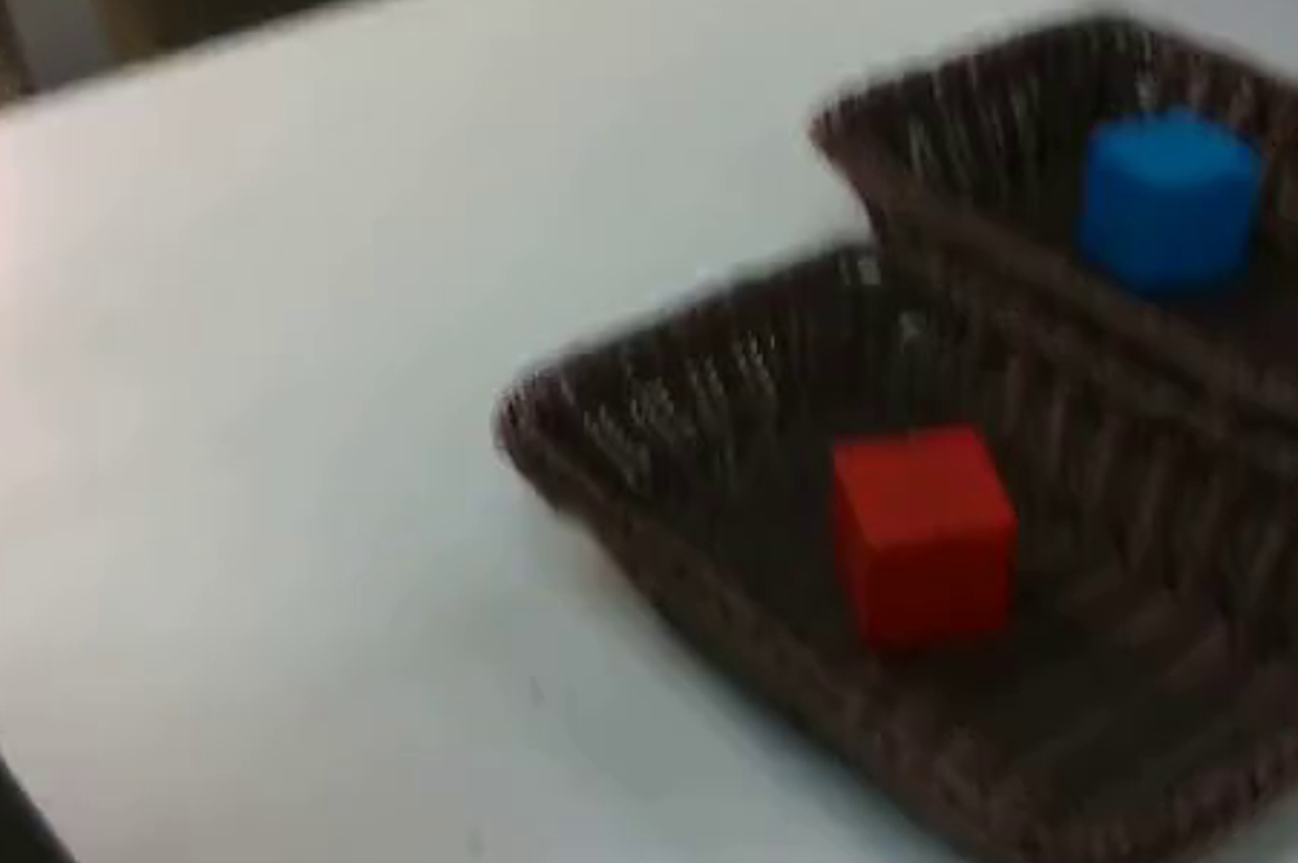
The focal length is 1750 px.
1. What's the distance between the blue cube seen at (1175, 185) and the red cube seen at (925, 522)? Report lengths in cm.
23 centimeters
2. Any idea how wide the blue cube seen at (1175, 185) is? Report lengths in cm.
7 centimeters
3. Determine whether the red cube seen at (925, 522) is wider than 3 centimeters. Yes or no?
yes
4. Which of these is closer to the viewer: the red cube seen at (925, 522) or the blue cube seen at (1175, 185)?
the red cube
